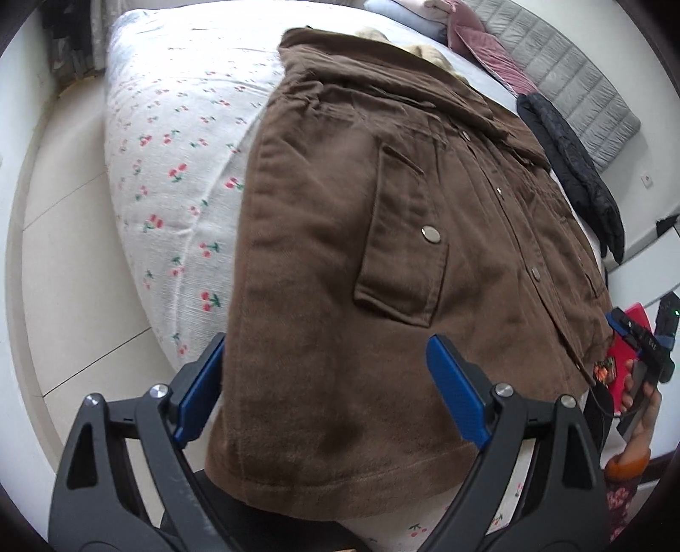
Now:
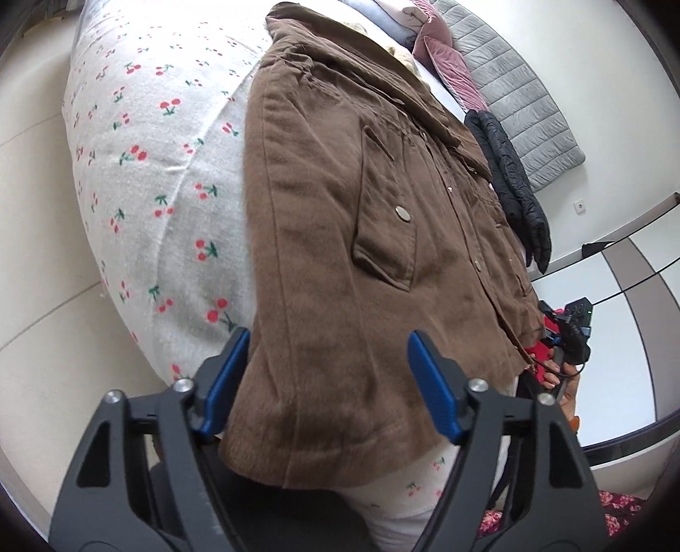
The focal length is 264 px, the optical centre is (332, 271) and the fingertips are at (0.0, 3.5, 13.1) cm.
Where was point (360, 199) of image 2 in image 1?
[369, 232]
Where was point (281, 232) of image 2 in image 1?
[247, 294]
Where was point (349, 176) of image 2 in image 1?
[347, 212]
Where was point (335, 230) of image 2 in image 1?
[311, 281]
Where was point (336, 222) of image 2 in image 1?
[315, 272]
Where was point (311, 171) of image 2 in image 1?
[294, 221]
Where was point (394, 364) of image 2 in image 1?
[390, 410]
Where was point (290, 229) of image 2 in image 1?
[257, 290]
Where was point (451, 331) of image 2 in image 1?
[486, 364]
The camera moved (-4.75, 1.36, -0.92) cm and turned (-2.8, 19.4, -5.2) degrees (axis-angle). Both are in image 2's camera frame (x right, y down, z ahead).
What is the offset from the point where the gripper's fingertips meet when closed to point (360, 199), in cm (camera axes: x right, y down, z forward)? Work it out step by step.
Same point in image 1: (369, 232)
Lens distortion: small
With the camera's turn undone = (369, 232) rotated by (2.8, -19.4, 5.2) degrees = (283, 218)
Disparity in x = 283 - 360 = -77 px
Pixels from centre = 283 - 332 = -49 px
Depth = (focal length × move right - pixels from centre × move ahead) / disparity = (264 × (-4.75) - (-49) × (-0.92)) / (-77) = (-1254 - 45.08) / (-77) = -1299.08 / (-77) = 16.9 cm
Right of the camera ≈ 1.8 cm
Down from the camera ≈ -4.8 cm
Offset = (right, down, depth) - fingertips = (1.8, -4.8, 16.9) - (0.0, 3.5, 13.1) = (1.8, -8.3, 3.8) cm
Between the fingers? no
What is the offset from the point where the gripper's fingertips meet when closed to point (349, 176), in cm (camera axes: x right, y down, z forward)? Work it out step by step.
Same point in image 1: (347, 212)
Lens distortion: small
With the camera's turn undone = (347, 212) rotated by (2.8, -19.4, 5.2) degrees = (262, 193)
Disparity in x = 262 - 349 = -87 px
Pixels from centre = 262 - 332 = -70 px
Depth = (focal length × move right - pixels from centre × move ahead) / disparity = (264 × (-4.75) - (-70) × (-0.92)) / (-87) = (-1254 - 64.4) / (-87) = -1318.4 / (-87) = 15.2 cm
Right of the camera ≈ 1.0 cm
Down from the camera ≈ -5.8 cm
Offset = (right, down, depth) - fingertips = (1.0, -5.8, 15.2) - (0.0, 3.5, 13.1) = (1.0, -9.3, 2.1) cm
Between the fingers? no
